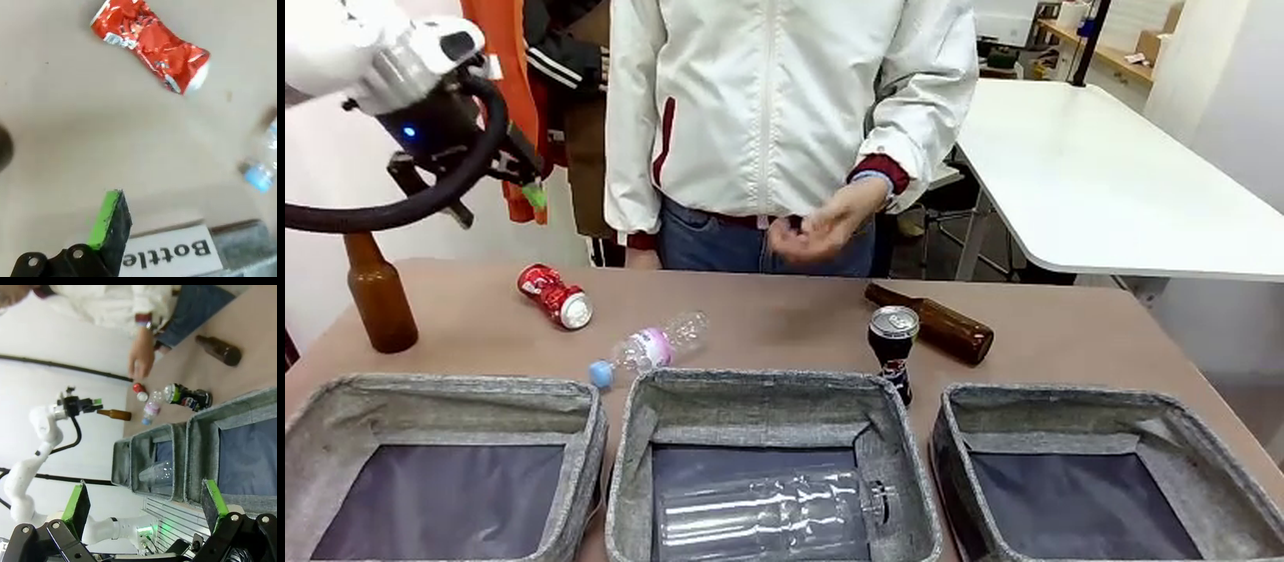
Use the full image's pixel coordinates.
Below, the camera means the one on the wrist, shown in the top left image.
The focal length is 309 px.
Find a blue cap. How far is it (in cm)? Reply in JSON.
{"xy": [258, 178], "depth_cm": 33.4}
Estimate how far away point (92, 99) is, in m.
0.330
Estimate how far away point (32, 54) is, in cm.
31.4
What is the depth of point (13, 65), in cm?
31.2
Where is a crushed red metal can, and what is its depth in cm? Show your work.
Location: (151, 53)
Edge pixels: (103, 5), (204, 81)
Apparent size = sqrt((204 - 103)^2 + (81 - 5)^2) = 126 px
True size ≈ 12.3 cm
Distance = focal length * true size / apparent size = 309 * 12.3 / 126 = 30.2 cm
